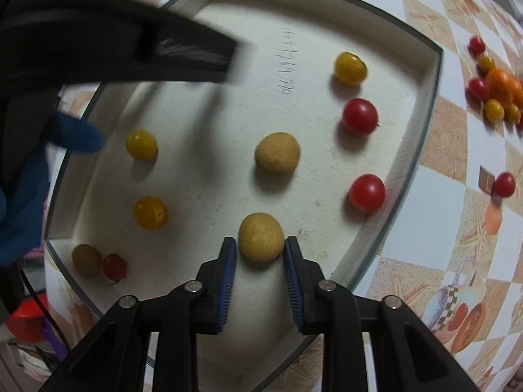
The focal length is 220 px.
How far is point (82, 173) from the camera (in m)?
0.15
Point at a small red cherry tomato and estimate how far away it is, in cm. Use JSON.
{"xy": [114, 266], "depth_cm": 13.1}
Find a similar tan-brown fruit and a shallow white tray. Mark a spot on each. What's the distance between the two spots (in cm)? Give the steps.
Similar tan-brown fruit: pixel (277, 154), depth ~ 11.1 cm
Shallow white tray: pixel (293, 27), depth ~ 13.8 cm
Difference in the image plane ~ 11.0 cm
Depth difference = 13.8 - 11.1 = 2.7 cm
Total distance = sqrt(difference in the image plane**2 + depth difference**2) = sqrt(11.0**2 + 2.7**2) = 11.3 cm
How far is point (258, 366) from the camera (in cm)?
12.6
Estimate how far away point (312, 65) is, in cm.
13.4
